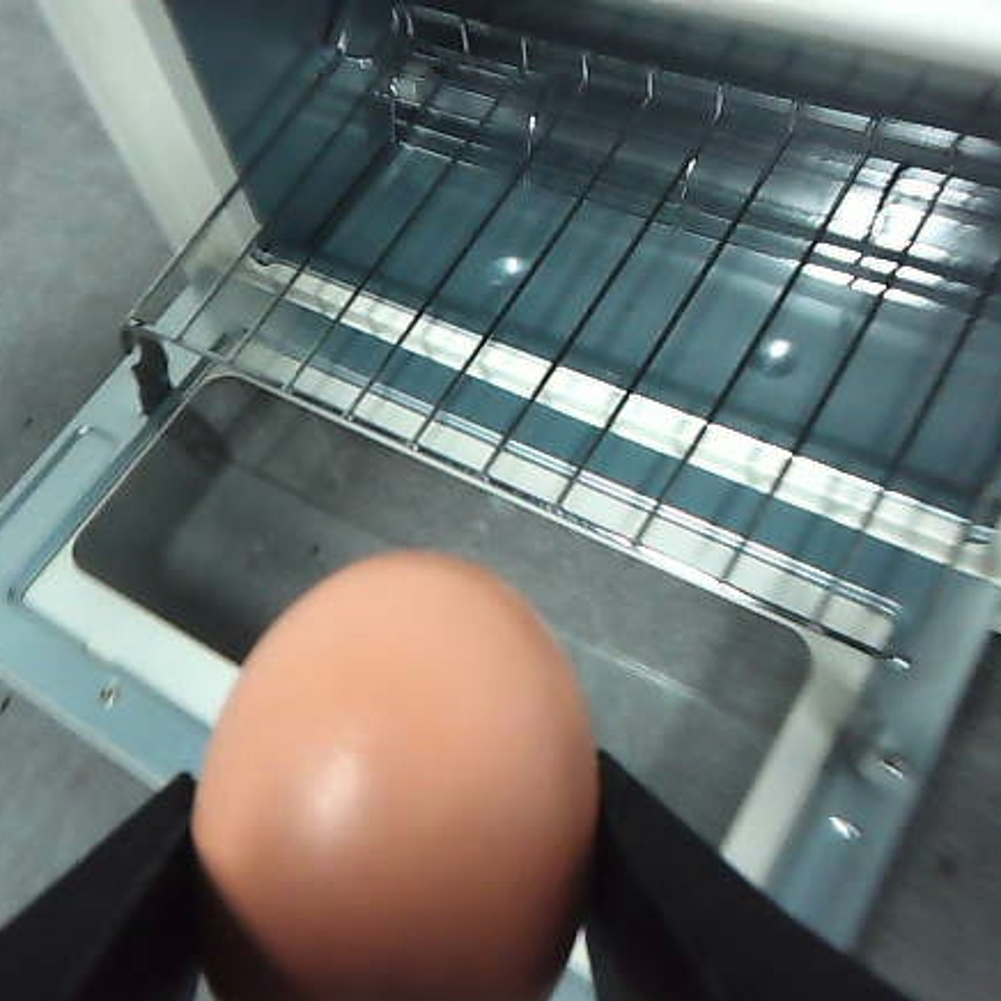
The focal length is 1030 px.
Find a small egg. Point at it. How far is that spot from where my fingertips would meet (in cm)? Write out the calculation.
Where the fingertips would meet: pixel (396, 796), depth ~ 12.3 cm
Small egg: pixel (393, 804), depth ~ 9.1 cm
Forward = object depth - fingertip depth = 9.1 - 12.3 = -3.2 cm
Right of the fingertips ~ 0.0 cm
Down from the fingertips ~ -0.7 cm
Straight-line distance = sqrt(forward**2 + right**2 + down**2) = sqrt((-3.2)**2 + 0.0**2 + (-0.7)**2) = 3.3 cm
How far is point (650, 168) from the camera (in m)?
0.377
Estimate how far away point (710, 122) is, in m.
0.354
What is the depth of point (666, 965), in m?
0.086
